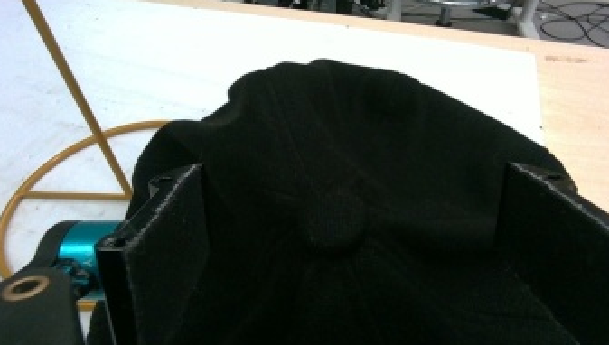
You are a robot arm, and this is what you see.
pixel 98,78 z-depth ... 38.2 cm
pixel 150,250/pixel 188,96 closer to camera ... Pixel 150,250
viewer distance to pixel 2,109 ... 35.1 cm
estimated 3D distance, pixel 98,78 to pixel 33,134 ... 8.7 cm
